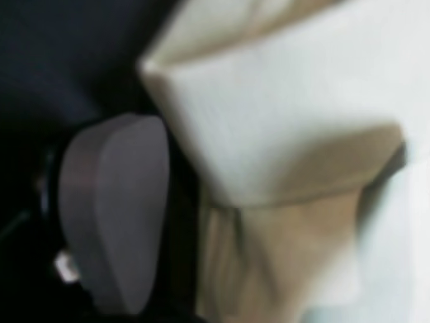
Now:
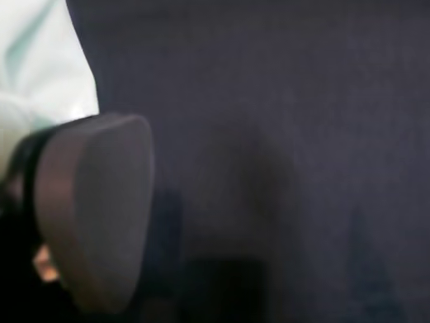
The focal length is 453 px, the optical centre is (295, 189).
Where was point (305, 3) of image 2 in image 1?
out of view
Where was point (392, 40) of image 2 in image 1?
out of view
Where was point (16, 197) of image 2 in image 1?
on the gripper
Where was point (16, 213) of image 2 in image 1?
on the gripper
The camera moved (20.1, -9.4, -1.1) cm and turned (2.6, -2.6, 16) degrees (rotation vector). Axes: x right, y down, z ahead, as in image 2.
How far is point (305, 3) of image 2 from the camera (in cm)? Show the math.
Same point in image 1: out of view, so can't triangulate
Depth by eye ≈ 19.7 cm
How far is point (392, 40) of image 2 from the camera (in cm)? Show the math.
Same point in image 1: out of view, so can't triangulate
Depth by eye ≈ 20.5 cm
